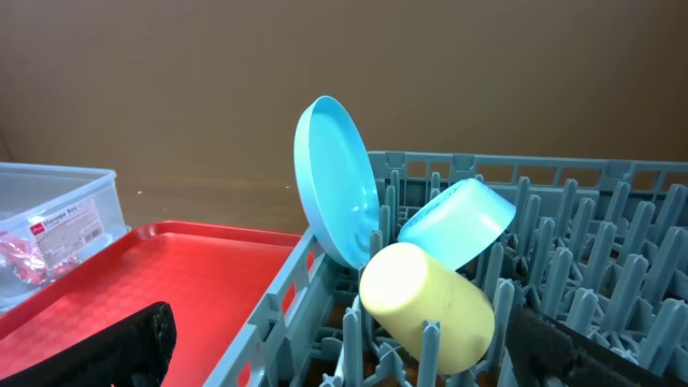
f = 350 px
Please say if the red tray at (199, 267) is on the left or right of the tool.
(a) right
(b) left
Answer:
(b)
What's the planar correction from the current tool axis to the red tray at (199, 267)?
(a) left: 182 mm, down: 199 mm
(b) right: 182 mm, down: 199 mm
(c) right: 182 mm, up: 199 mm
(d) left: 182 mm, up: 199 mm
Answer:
(a)
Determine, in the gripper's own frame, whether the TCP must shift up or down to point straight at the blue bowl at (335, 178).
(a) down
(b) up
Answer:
(a)
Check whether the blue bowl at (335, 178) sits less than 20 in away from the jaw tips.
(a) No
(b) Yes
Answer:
(b)
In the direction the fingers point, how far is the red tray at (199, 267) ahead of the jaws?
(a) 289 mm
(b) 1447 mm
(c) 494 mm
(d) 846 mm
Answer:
(a)
